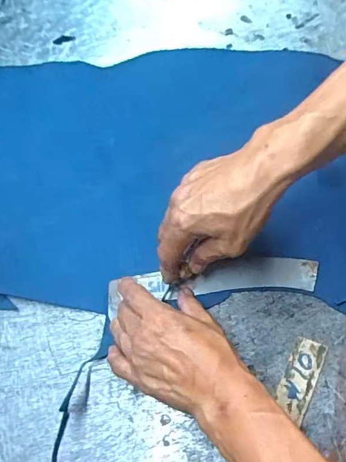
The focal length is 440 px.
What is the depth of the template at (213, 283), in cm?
44.2
